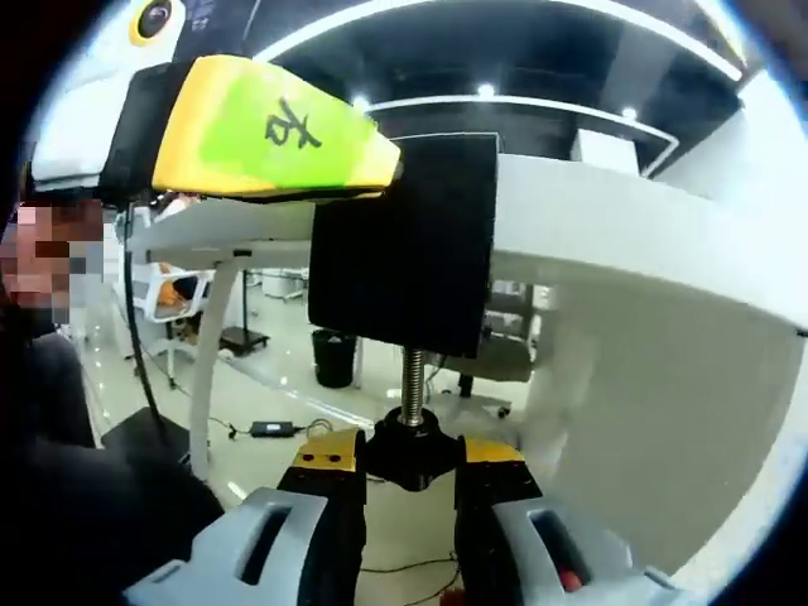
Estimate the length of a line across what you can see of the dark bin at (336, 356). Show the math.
Real span ≈ 22.5 cm
Edges: (314, 358), (354, 358)
Apparent span = 354 − 314 = 40 px
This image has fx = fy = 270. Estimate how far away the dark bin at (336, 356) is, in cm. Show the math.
Distance = focal length × real span ÷ apparent span = 270 × 22.5 ÷ 40 = 151.9 cm
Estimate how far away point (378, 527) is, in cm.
56.6
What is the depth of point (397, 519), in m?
0.605
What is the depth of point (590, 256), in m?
0.050
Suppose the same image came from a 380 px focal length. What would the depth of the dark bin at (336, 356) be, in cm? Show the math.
Distance = focal length × real span ÷ apparent span = 380 × 22.5 ÷ 40 = 213.8 cm
